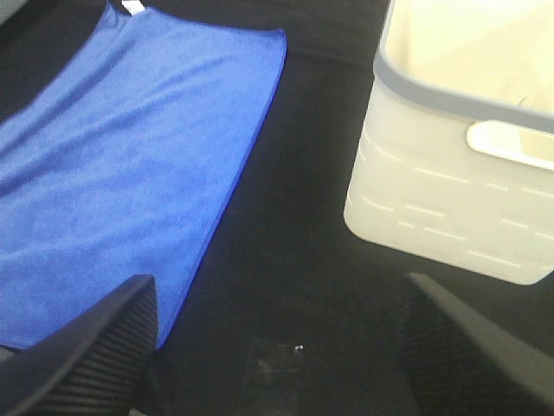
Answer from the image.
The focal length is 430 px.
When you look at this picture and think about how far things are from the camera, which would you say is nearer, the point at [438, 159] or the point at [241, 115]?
The point at [438, 159]
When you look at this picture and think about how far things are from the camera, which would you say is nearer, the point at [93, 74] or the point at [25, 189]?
The point at [25, 189]
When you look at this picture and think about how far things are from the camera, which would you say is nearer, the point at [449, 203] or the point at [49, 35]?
The point at [449, 203]
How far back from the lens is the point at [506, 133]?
31.5 cm
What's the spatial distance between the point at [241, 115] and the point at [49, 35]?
33.2 cm
